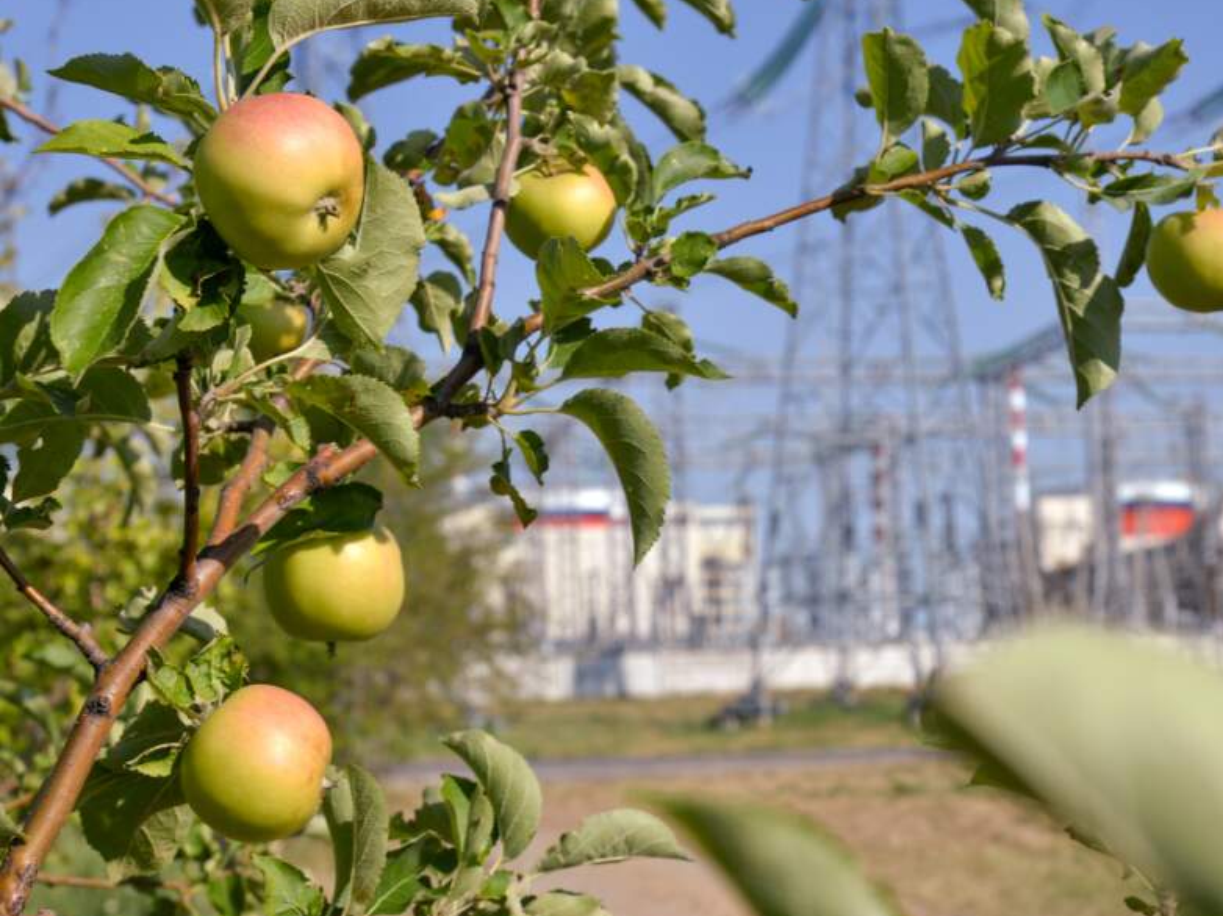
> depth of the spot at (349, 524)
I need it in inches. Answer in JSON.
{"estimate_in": 39.5}
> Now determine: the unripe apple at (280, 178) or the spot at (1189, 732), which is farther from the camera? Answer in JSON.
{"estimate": "unripe apple at (280, 178)"}
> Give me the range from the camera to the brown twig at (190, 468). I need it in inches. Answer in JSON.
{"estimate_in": 37.8}
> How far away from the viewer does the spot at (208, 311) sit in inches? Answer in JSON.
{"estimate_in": 37.5}
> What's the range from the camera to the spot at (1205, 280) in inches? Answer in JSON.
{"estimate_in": 41.4}
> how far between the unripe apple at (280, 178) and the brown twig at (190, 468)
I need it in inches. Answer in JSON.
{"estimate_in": 4.8}
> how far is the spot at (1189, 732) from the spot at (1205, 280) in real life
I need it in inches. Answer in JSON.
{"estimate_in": 13.0}
